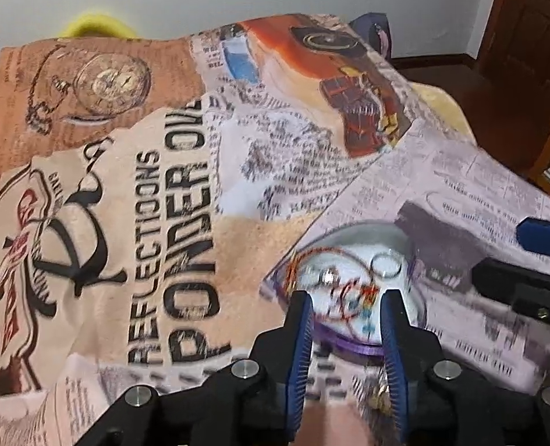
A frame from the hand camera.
Input: Depth to the spot at pixel (475, 419), please. Use inches.
Output: 2.1
Input: How far does the camera sit from the spot at pixel (344, 206), in inches?
Output: 12.1
Input: how far away is the spot at pixel (336, 239) from the camera in this shot
Use inches.
Output: 10.0
Input: I'd like the distance from the camera to the spot at pixel (309, 142). Use inches.
Output: 14.1
Input: What distance is the spot at pixel (144, 234) from the camera at, in inches?
Output: 11.3
